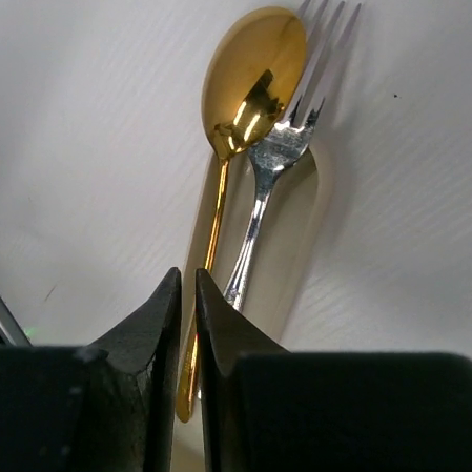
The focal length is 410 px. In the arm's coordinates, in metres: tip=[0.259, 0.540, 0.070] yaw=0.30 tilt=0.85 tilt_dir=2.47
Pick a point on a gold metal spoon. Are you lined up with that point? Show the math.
Gold metal spoon: at (255, 69)
Going straight down, the gripper lands at: (234, 253)
Offset right in the image ≈ 0.011 m
Offset up in the image ≈ 0.074 m
Image right, in the arm's axes = (cos(yaw), sin(yaw)) = (cos(0.30), sin(0.30)) = (0.955, 0.296)
Image up, in the arm's axes = (-sin(yaw), cos(yaw)) = (-0.296, 0.955)
Move = offset right × image right + offset up × image up = 0.011 × (0.955, 0.296) + 0.074 × (-0.296, 0.955) = (-0.011, 0.074) m
Goal = tip + move = (0.259, 0.540) + (-0.011, 0.074) = (0.248, 0.614) m
Length of the move = √((-0.011)² + 0.074²) = 0.075 m
Lined up (within 0.02 m)? 0.075 ≥ 0.02, so no
